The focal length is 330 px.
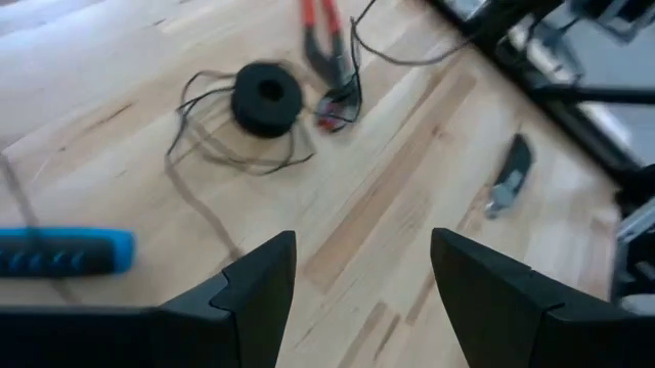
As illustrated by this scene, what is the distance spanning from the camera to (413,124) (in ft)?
1.414

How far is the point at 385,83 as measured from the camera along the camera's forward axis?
1.440ft

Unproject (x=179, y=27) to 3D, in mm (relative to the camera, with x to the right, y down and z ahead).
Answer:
(-159, -170, 349)

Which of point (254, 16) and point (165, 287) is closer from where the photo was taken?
point (165, 287)

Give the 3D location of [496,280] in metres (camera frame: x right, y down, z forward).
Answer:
(0.036, 0.020, 0.070)

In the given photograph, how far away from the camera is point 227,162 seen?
312 mm

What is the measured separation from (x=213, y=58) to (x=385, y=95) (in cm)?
21.2

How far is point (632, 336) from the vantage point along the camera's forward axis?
1.64 inches

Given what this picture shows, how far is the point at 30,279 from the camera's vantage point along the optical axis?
0.224 meters

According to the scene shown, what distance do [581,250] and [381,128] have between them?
34.3 cm

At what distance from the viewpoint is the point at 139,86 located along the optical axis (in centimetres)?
30.7

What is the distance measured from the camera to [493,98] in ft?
1.722

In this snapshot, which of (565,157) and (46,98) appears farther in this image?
(565,157)

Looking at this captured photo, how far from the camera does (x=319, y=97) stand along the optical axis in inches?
15.14

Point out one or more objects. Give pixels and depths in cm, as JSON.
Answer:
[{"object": "red pliers", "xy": [330, 67], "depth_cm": 39.8}, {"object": "small round black reel", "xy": [267, 97], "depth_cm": 32.5}]

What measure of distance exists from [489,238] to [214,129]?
0.342 meters

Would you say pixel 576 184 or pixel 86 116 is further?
pixel 576 184

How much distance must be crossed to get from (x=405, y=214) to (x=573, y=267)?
27.0cm
